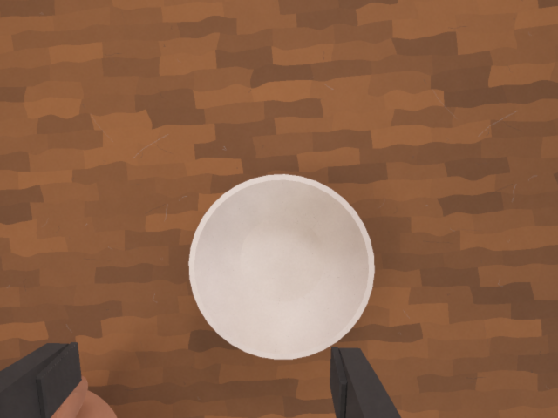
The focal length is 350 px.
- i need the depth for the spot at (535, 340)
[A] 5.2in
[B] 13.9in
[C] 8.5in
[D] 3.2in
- C
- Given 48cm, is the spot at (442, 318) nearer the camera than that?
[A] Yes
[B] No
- A
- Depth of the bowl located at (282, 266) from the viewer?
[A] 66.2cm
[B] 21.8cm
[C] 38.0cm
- B
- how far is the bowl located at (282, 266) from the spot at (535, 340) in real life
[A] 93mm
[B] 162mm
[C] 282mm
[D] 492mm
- B
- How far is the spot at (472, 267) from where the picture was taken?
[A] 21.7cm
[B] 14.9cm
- A
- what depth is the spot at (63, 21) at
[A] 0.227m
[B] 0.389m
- A
